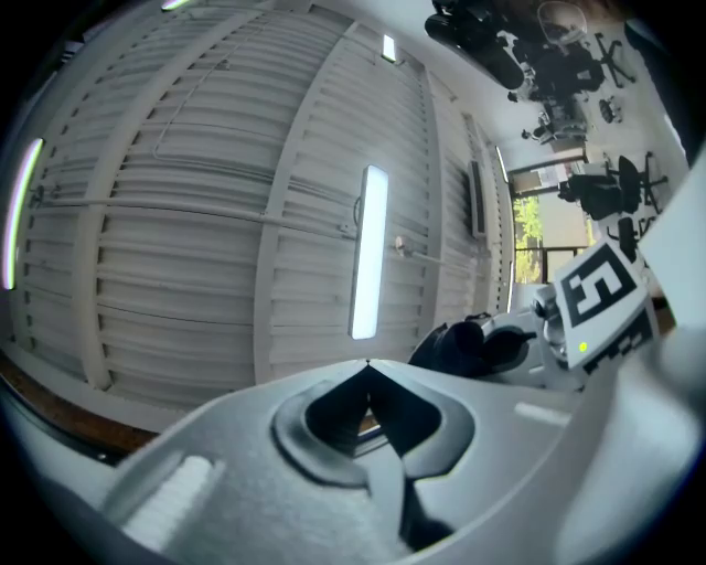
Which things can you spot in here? I can see a gripper, ceiling lights, beams, pipes, office chairs, a window and a black-and-white square marker.
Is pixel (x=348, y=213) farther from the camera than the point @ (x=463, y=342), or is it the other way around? Given pixel (x=348, y=213) and the point @ (x=463, y=342), the farther one from the lens is pixel (x=348, y=213).
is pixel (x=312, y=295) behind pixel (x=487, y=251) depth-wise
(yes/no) No.
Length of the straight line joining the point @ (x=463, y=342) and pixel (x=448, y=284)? Pixel (x=448, y=284) lies at a distance from the point @ (x=463, y=342) of about 203 cm.
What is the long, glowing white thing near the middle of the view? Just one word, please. Light
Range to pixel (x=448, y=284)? Seen from the camera, pixel (x=448, y=284) lies at a depth of 190 cm.
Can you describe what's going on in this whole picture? This is a fisheye view of an indoor workspace, seen from a camera mounted on a gripper whose pale body and dark jaws fill the bottom. Much of the view is a white ribbed ceiling with beams and pipes. The room appears tilted on its side, with office chairs and a window showing greenery off to the right.
